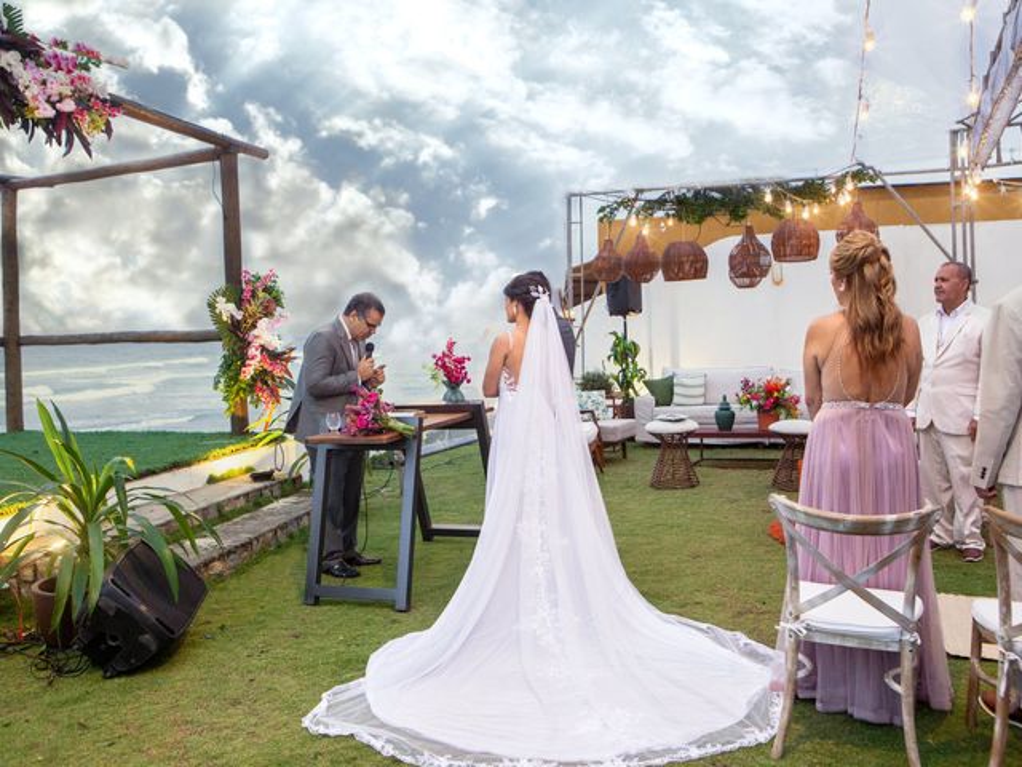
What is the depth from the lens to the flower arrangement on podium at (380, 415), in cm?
467.6
